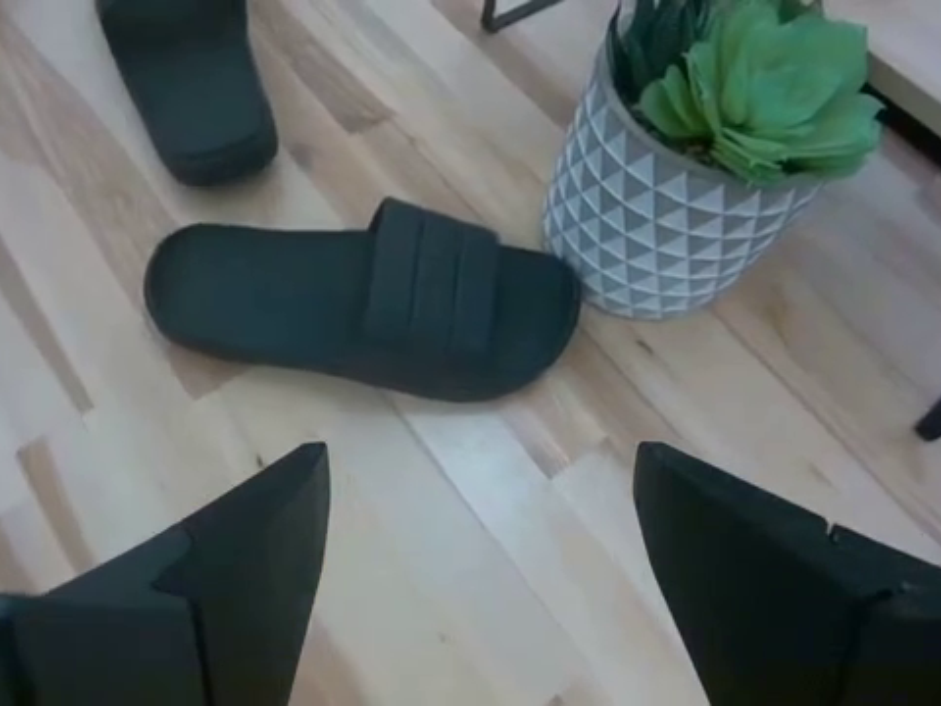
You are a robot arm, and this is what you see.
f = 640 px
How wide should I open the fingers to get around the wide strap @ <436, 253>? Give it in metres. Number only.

0.066

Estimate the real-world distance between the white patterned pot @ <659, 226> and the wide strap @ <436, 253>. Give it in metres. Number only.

0.112

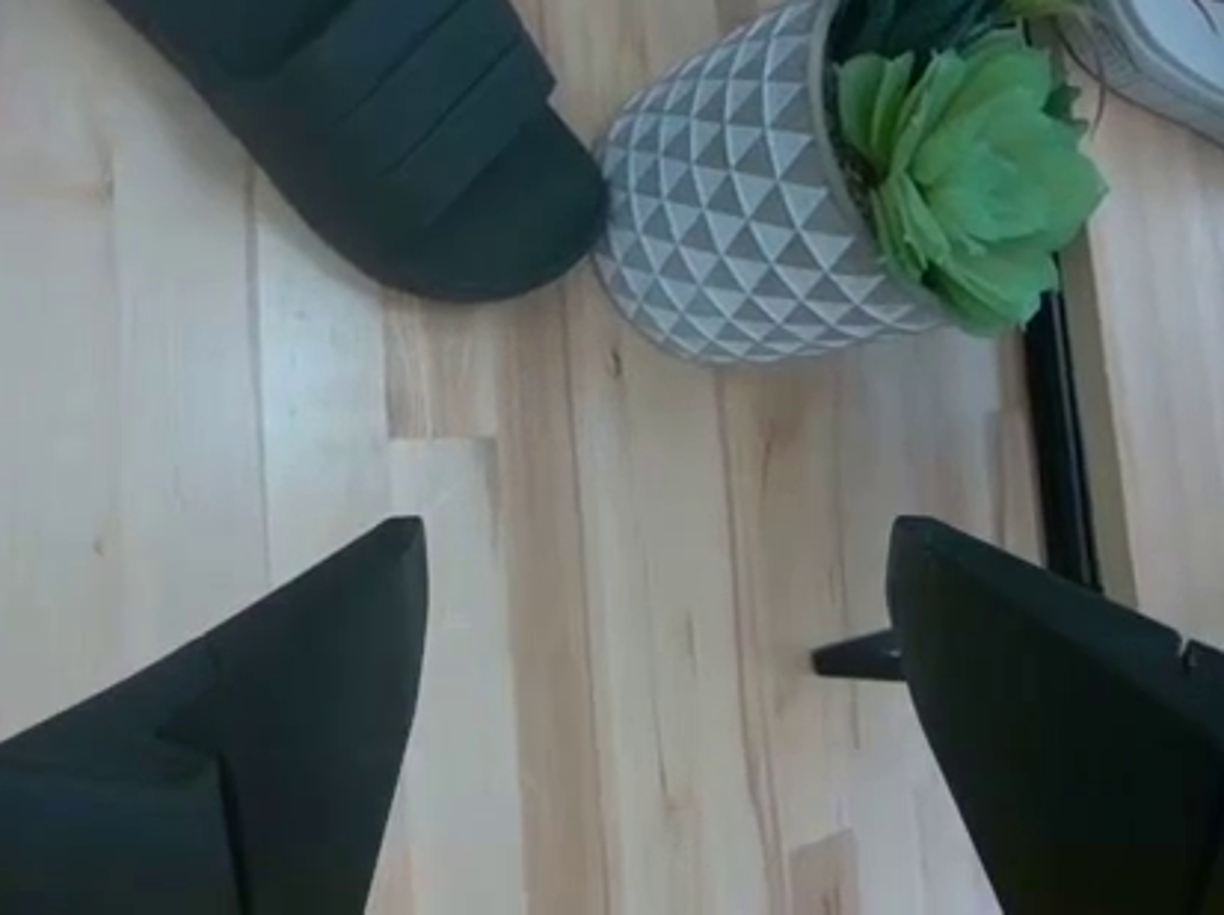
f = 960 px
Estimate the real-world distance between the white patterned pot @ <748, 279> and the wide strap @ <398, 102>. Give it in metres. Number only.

0.133

